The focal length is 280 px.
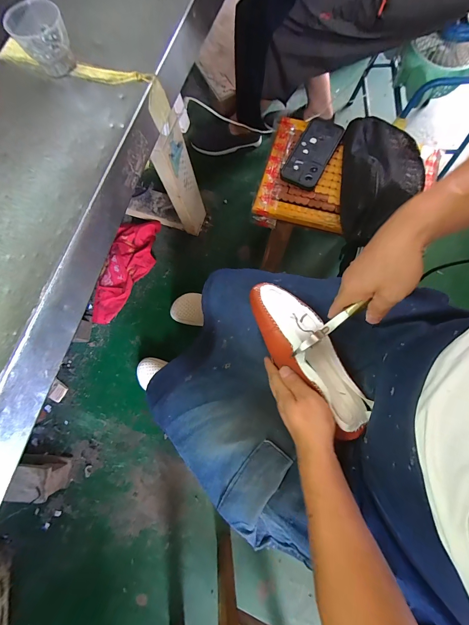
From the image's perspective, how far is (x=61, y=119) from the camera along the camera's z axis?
35.9 cm

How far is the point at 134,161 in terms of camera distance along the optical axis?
36.8cm

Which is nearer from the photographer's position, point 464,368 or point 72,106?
point 464,368

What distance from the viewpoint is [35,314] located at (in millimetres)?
308

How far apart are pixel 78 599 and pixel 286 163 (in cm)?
135.7

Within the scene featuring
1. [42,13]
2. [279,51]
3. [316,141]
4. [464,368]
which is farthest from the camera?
[279,51]

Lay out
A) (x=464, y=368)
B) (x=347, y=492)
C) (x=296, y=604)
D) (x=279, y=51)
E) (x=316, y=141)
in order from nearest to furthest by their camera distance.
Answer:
(x=464, y=368)
(x=347, y=492)
(x=316, y=141)
(x=279, y=51)
(x=296, y=604)

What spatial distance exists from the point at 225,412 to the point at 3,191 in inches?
16.27

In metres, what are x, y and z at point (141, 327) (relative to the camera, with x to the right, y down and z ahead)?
(-0.337, 0.056, 1.034)

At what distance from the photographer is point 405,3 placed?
21.79 inches

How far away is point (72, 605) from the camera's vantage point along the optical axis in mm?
859

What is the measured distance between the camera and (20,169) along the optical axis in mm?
347

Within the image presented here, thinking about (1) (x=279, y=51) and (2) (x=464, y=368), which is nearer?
(2) (x=464, y=368)

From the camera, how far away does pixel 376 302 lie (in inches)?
12.65

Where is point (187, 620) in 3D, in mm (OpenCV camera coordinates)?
(-135, 888, 807)

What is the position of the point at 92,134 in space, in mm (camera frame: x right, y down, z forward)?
(-175, -220, 352)

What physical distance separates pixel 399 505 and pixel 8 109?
661mm

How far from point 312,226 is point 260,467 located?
0.463 m

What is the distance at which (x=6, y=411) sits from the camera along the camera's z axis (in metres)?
0.302

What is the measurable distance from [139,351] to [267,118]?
44.67 inches

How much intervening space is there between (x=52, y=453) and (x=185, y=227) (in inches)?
35.42

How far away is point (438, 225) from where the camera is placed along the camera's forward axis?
0.263 metres

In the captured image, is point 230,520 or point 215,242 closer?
point 230,520
